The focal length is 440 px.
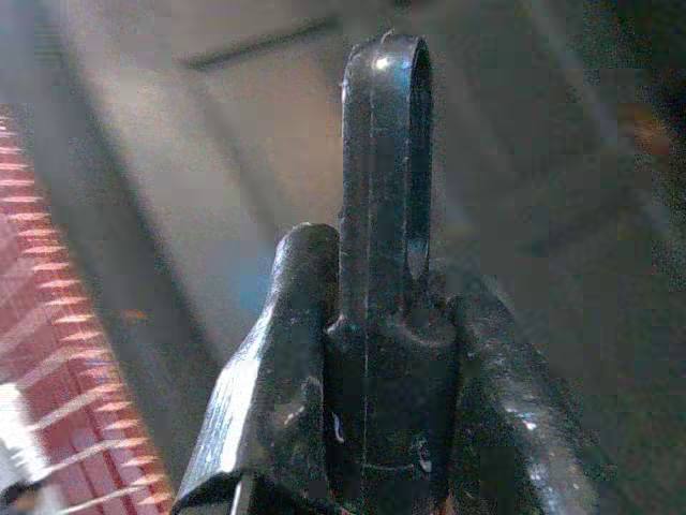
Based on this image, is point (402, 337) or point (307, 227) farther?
point (307, 227)

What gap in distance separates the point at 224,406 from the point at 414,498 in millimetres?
36

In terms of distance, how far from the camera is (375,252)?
0.207 ft

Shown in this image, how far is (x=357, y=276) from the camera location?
6.4 cm

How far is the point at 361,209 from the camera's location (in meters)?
0.06

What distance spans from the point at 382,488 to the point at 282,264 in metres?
0.04

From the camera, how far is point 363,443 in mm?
69

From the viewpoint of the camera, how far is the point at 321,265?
0.269 ft

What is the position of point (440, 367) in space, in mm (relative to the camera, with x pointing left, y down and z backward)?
(-14, 16, -64)

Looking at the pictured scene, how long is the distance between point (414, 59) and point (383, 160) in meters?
0.01

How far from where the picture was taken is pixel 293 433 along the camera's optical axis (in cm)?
5.6

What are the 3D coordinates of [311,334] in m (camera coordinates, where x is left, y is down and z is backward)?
(0.005, 0.012, -0.067)

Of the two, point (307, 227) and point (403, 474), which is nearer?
point (403, 474)

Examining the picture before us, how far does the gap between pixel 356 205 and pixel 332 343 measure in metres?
0.02

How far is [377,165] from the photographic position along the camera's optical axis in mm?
63

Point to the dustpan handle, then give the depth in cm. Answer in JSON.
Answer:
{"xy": [384, 161], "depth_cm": 6.2}

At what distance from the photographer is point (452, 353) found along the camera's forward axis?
0.214 ft
